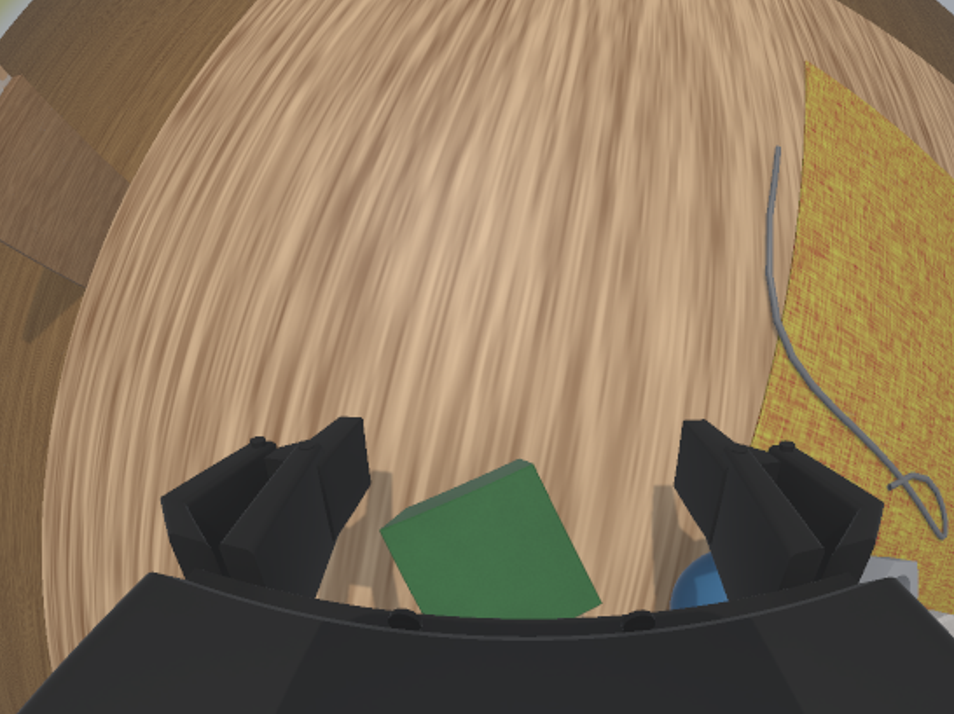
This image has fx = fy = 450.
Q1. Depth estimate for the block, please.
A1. 4.3 inches

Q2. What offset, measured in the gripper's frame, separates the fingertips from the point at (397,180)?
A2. 2.2 inches left / 3.7 inches up / 2.9 inches forward

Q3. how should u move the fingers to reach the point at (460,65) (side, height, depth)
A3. 1.3 inches left / 6.4 inches up / 4.3 inches forward

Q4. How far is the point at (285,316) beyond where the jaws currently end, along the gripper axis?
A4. 1.7 inches

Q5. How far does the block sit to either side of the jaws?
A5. 0.3 inches left

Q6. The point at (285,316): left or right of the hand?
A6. left

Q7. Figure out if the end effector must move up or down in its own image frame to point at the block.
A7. down

